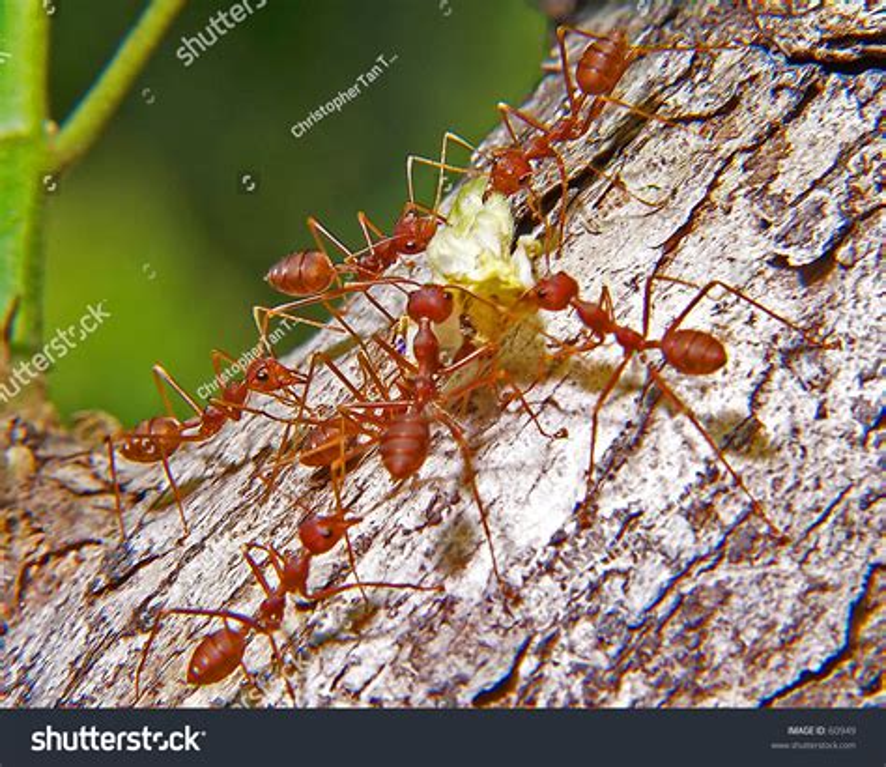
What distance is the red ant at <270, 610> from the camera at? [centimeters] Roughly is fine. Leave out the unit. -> 5
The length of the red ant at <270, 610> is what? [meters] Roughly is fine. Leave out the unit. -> 0.01
